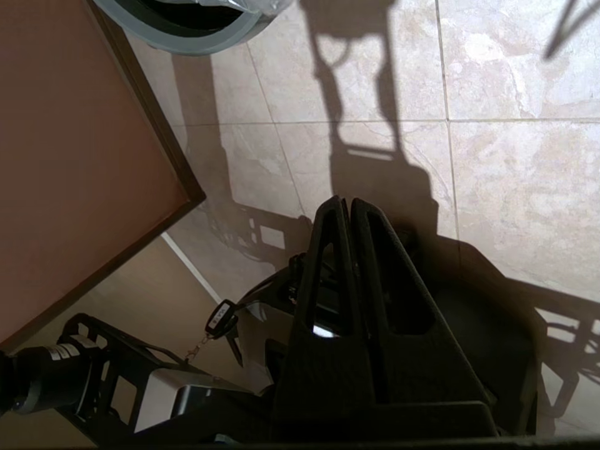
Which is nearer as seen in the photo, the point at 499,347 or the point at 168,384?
the point at 168,384

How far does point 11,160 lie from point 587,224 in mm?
874

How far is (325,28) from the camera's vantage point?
544mm

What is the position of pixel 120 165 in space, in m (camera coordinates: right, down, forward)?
(-0.363, -0.120, 0.836)

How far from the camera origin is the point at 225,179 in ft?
2.959

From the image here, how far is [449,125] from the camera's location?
52.3 centimetres

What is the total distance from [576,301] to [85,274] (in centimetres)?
85.7

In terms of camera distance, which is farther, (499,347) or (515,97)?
(499,347)

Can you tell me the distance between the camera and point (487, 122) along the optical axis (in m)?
0.491

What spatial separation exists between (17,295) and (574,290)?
2.963 feet

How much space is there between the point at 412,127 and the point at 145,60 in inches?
21.74

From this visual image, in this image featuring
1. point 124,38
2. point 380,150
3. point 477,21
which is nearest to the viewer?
point 477,21

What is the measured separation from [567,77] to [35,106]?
0.792 metres

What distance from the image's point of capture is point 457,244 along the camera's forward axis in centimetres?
63.5

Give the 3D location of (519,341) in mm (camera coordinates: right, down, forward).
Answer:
(358, 190, 637)

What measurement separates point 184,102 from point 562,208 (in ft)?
2.248

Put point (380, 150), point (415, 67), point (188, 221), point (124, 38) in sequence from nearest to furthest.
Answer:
point (415, 67) → point (380, 150) → point (124, 38) → point (188, 221)

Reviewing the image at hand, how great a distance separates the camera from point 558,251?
0.539m

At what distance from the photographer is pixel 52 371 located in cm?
55.5

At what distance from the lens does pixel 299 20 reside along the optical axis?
560mm

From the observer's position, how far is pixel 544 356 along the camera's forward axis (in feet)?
2.198

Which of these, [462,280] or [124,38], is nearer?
[462,280]

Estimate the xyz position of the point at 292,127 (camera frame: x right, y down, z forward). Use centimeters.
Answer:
(-1.2, -16.5, 69.0)
